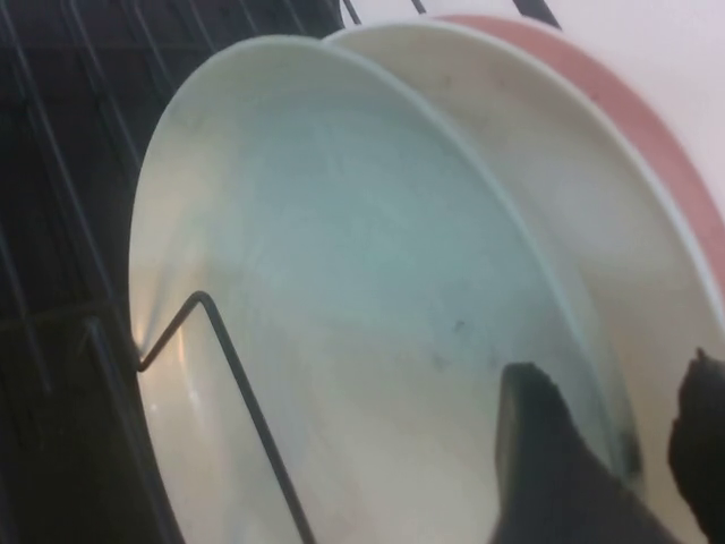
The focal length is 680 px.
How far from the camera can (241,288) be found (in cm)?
20.8

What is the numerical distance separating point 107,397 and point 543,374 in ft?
0.628

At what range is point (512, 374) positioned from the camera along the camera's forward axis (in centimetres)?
11.5

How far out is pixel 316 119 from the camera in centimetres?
16.3

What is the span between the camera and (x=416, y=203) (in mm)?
151

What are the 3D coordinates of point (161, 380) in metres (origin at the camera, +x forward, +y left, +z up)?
(0.245, 0.068, -0.036)

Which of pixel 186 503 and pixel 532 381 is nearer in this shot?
pixel 532 381

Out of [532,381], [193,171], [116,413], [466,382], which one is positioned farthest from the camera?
[116,413]

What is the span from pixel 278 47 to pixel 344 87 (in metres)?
0.019

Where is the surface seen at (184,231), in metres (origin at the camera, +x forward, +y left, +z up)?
(0.217, 0.054, 0.015)

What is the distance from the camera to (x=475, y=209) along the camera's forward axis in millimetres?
138

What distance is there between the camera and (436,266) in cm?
15.0

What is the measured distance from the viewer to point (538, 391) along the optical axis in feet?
0.330

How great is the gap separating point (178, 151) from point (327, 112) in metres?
0.061

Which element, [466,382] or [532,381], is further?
[466,382]

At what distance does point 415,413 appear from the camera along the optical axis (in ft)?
0.540
